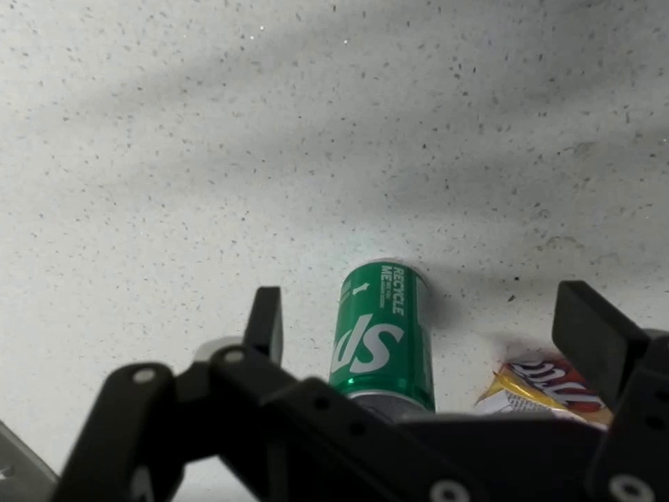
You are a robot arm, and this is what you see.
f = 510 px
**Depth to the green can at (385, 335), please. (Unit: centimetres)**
27.4cm

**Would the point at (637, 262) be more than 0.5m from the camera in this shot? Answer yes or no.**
no

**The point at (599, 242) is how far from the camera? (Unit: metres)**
0.303m

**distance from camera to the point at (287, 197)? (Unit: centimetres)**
30.6cm

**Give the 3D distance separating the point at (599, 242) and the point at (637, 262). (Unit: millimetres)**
28mm

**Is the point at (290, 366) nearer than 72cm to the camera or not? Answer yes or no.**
yes

